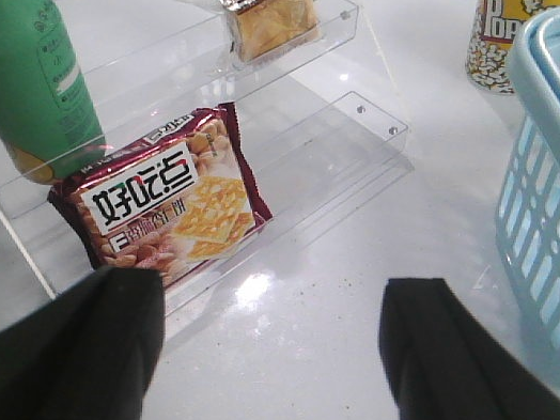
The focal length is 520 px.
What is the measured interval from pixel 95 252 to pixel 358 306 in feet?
0.673

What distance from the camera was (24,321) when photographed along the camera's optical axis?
0.290ft

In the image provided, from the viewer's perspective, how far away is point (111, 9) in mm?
731

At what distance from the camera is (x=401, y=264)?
44.9 centimetres

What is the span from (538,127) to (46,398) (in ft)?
0.985

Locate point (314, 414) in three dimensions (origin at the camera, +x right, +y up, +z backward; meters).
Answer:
(0.024, -0.142, -0.373)

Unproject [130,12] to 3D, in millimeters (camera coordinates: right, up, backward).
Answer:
(-209, 277, -726)

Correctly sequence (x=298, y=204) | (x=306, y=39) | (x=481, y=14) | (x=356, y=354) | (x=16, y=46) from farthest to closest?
(x=481, y=14) > (x=298, y=204) > (x=306, y=39) > (x=356, y=354) > (x=16, y=46)

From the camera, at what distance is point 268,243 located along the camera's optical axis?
467mm

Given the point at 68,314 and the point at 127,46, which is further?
the point at 127,46

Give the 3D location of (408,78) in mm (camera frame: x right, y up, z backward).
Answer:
(151, 155, -611)

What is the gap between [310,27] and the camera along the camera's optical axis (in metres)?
0.462

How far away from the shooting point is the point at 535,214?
14.55 inches

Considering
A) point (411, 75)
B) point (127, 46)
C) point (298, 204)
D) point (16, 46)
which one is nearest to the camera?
point (16, 46)

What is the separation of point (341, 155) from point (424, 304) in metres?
0.439

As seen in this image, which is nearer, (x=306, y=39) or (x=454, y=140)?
(x=306, y=39)

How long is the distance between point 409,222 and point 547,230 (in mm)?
138

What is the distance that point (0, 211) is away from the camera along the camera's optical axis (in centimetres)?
34.1

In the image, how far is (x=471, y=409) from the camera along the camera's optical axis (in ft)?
0.251

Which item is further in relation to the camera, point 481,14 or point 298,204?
point 481,14

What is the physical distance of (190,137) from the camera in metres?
0.374

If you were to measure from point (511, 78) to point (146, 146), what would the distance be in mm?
246

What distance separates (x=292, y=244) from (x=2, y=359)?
0.391 m
